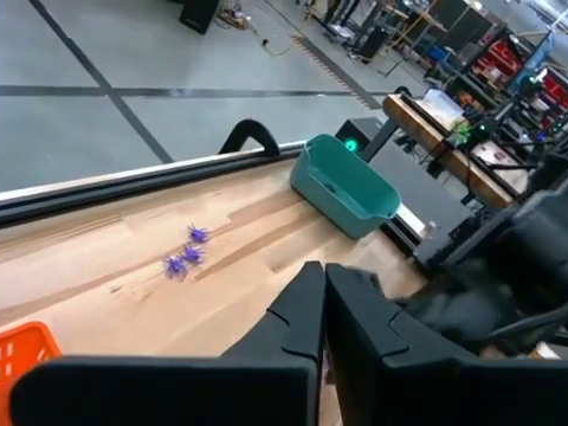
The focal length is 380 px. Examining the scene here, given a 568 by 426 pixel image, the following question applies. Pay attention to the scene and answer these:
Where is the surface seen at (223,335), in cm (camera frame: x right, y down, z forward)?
(-6.7, 13.6, 42.4)

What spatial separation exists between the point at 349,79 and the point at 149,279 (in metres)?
4.926

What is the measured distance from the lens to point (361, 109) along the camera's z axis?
4.362m

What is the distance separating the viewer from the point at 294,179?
2.314 feet

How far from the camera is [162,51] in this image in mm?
2836

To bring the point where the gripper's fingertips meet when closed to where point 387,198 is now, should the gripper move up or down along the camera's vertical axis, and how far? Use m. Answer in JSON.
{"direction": "up", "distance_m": 0.049}

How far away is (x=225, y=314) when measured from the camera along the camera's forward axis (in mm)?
445

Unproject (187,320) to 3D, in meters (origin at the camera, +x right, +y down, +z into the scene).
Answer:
(-0.104, 0.115, 0.413)

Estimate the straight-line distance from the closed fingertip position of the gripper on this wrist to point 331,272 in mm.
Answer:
17

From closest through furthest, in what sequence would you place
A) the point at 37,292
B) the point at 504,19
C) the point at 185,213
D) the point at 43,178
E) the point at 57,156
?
1. the point at 37,292
2. the point at 185,213
3. the point at 43,178
4. the point at 57,156
5. the point at 504,19

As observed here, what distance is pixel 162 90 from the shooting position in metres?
2.442

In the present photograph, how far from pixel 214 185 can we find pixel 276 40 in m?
4.351

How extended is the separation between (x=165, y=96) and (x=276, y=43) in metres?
2.464

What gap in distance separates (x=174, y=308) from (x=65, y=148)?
153.6 cm

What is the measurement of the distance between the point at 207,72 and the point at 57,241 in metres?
2.843

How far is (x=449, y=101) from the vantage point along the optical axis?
222.1 centimetres

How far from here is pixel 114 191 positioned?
0.466 m

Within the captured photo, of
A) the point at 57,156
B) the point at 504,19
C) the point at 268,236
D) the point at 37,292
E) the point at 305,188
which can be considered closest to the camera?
the point at 37,292

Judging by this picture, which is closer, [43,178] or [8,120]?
[43,178]

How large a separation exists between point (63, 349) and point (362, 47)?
19.907ft

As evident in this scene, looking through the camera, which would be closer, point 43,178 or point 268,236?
point 268,236

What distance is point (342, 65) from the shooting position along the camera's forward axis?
515.2cm

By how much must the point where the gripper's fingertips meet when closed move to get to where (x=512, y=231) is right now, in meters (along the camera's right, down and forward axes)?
(0.150, -0.007, 0.158)

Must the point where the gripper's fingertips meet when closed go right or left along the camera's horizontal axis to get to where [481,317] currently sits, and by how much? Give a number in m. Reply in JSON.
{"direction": "right", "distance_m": 0.121}

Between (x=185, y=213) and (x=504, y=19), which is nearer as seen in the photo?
(x=185, y=213)

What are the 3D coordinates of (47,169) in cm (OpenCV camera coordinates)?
(-93.3, -17.1, 152.4)

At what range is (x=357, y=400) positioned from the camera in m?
0.070
